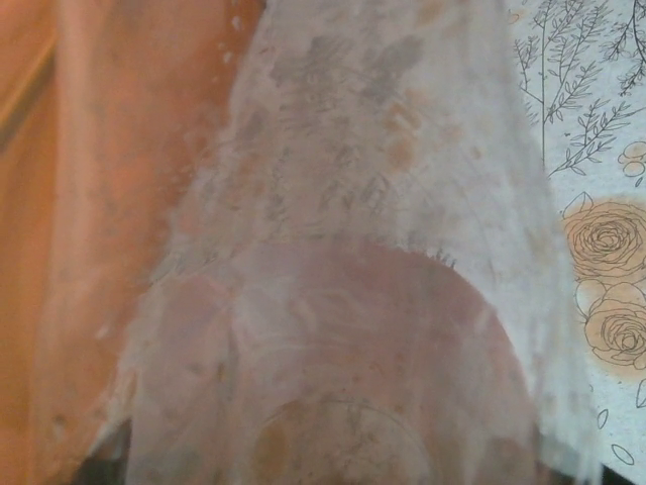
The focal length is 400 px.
**Straight-line distance, pixel (x=617, y=59) to pixel (x=620, y=304), in cm?**
13.6

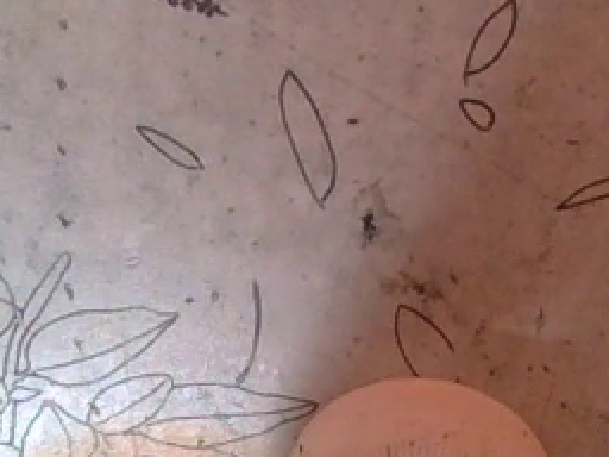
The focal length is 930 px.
**Straight-line distance, pixel (x=517, y=184) to pixel (x=58, y=182), in cm?**
4.5

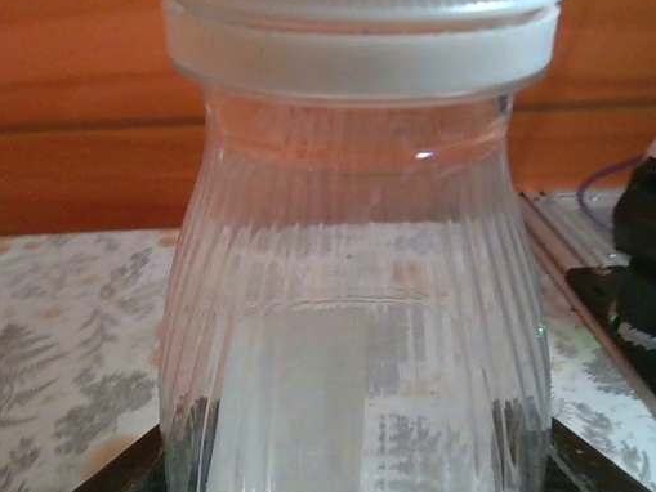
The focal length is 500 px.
**Straight-line distance, pixel (x=272, y=322) to pixel (x=177, y=452), in cm?**
2.2

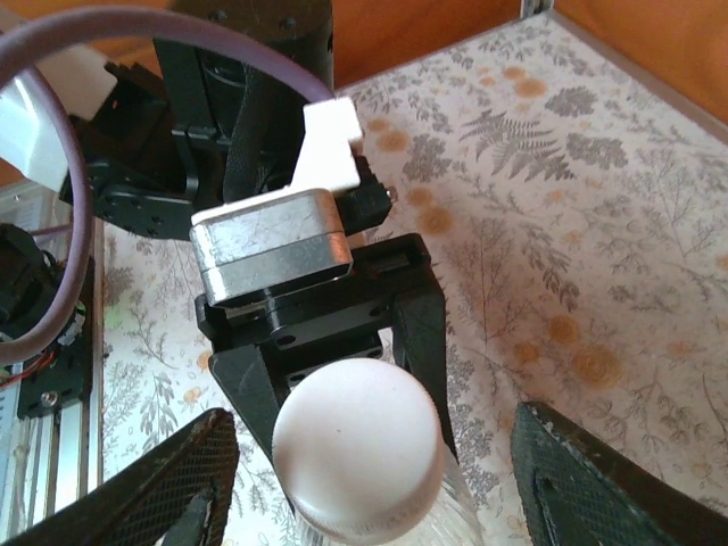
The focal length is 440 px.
**Straight-line distance, the white screw cap @ (x=356, y=439) to pixel (x=535, y=461), in cm?**
3.7

